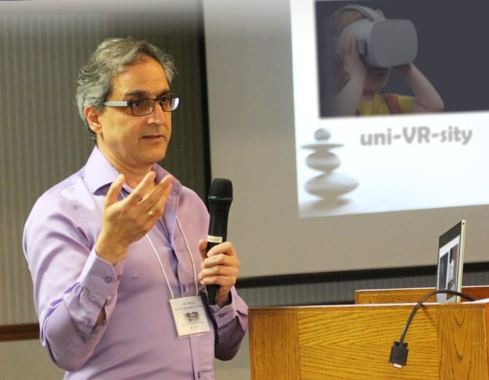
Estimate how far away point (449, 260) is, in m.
3.120
